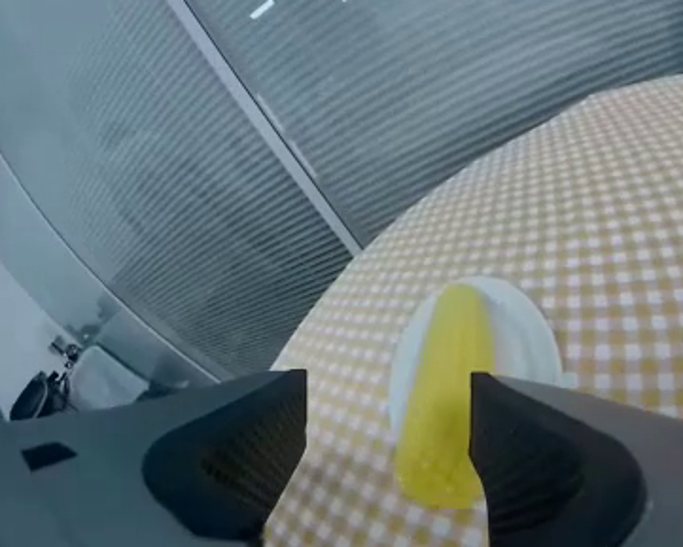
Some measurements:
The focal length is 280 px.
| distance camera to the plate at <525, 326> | 182 millimetres |
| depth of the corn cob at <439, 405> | 164 millimetres |
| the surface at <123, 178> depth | 717 millimetres |
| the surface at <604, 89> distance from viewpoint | 359 millimetres |
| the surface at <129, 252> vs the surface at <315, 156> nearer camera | The surface at <315, 156> |
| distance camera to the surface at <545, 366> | 154 millimetres |
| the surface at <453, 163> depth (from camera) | 543 millimetres |
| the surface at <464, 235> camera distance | 314 millimetres |
